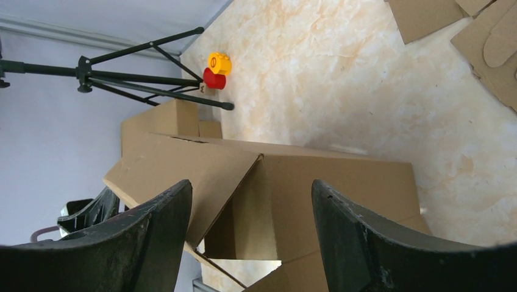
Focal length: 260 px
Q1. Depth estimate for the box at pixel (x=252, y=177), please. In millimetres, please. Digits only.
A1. 162

